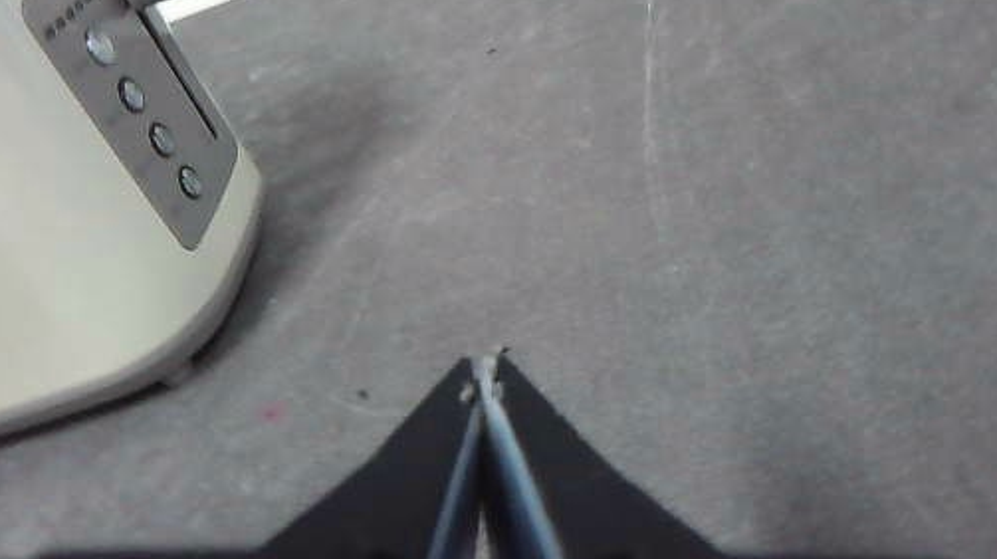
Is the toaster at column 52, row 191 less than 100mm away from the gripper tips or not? No.
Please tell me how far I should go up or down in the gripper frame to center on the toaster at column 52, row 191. 3.5cm down.
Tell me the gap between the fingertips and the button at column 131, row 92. 26.9cm.
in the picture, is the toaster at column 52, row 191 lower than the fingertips No.
